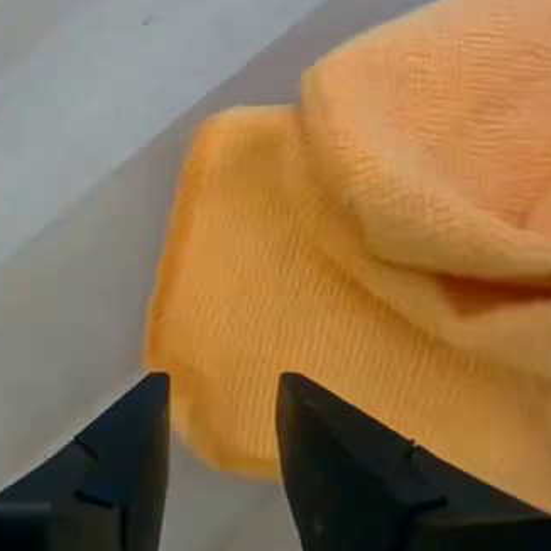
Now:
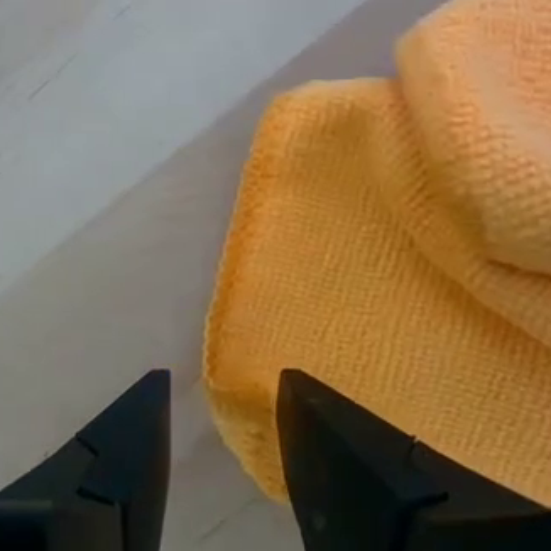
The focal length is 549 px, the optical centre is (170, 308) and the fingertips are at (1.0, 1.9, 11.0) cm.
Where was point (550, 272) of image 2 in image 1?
[417, 266]
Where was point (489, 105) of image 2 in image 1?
[366, 132]
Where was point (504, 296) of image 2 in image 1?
[385, 286]
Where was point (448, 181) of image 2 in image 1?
[338, 193]
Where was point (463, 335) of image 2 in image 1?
[357, 319]
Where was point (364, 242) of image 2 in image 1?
[279, 243]
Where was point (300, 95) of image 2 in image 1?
[225, 117]
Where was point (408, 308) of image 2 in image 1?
[314, 298]
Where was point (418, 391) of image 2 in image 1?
[326, 362]
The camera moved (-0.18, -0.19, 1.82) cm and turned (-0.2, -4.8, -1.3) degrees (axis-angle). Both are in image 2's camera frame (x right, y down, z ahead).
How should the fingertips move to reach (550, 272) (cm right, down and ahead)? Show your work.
In image 1: (417, 266)
Lens distortion: small
Without the rotation = (417, 266) rotated by (0.2, 4.8, 1.3) degrees = (476, 269)
Shift in x = 476 - 550 = -74 px
Pixels from centre = 476 - 170 = 306 px
Depth = (focal length × move right - pixels from centre × move ahead) / shift = (549 × (-0.18) - 306 × 1.82) / (-74) = (-98.82 - 556.92) / (-74) = -655.74 / (-74) = 8.9 cm
Right of the camera = (x - centre x) × depth / focal length = (550 - 170) × 8.9 / 549 = 6.2 cm
Down from the camera = (y - centre y) × depth / focal length = (272 - 308) × 8.9 / 549 = -0.6 cm
Offset = (right, down, depth) - fingertips = (6.2, -0.6, 8.9) - (1.0, 1.9, 11.0) = (5.2, -2.5, -2.1) cm
Between the fingers? no
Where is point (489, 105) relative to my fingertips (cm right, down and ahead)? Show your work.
In image 1: (366, 132)
Lens distortion: small
Without the rotation = (366, 132) rotated by (0.2, 4.8, 1.3) degrees = (424, 129)
Shift in x = 424 - 489 = -65 px
Pixels from centre = 424 - 170 = 254 px
Depth = (focal length × move right - pixels from centre × move ahead) / shift = (549 × (-0.18) - 254 × 1.82) / (-65) = (-98.82 - 462.28) / (-65) = -561.1 / (-65) = 8.6 cm
Right of the camera = (x - centre x) × depth / focal length = (489 - 170) × 8.6 / 549 = 5.0 cm
Down from the camera = (y - centre y) × depth / focal length = (105 - 308) × 8.6 / 549 = -3.2 cm
Offset = (right, down, depth) - fingertips = (5.0, -3.2, 8.6) - (1.0, 1.9, 11.0) = (4.0, -5.1, -2.4) cm
Between the fingers? no
